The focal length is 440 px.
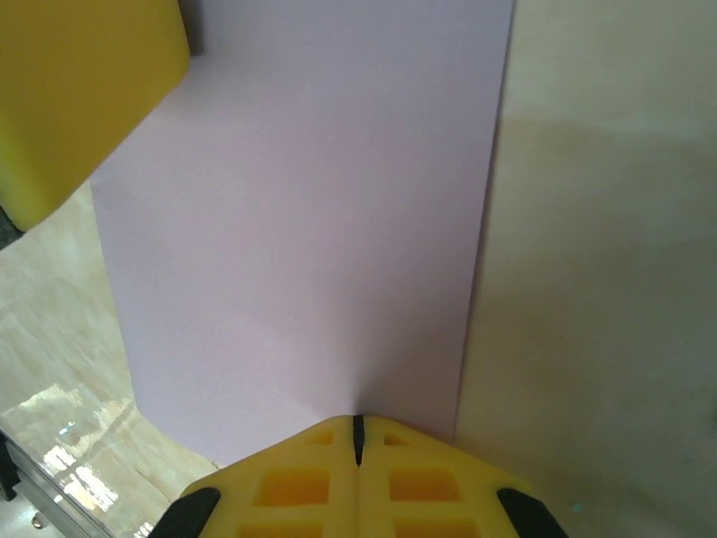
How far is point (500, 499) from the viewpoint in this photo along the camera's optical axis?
6.0cm

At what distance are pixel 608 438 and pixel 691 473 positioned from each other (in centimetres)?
1.1

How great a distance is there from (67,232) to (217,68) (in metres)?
0.085

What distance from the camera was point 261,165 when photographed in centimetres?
8.0

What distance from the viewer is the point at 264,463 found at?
0.232 feet

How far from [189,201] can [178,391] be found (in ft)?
0.214

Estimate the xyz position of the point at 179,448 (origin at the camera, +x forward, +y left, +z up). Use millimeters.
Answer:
(147, 60, -59)

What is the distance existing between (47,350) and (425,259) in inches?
7.01

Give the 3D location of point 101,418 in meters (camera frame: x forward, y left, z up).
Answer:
(0.175, 0.103, -0.058)

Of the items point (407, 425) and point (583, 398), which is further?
point (407, 425)

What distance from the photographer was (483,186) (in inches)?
2.40

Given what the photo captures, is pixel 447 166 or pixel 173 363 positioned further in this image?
pixel 173 363

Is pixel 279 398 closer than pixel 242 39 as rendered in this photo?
No

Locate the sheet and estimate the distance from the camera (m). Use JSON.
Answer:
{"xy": [315, 224], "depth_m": 0.079}

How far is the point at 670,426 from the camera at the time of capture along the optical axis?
0.197ft

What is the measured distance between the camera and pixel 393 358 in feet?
0.267

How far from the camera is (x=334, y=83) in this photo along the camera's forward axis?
6.7cm

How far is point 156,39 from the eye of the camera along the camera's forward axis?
0.067m
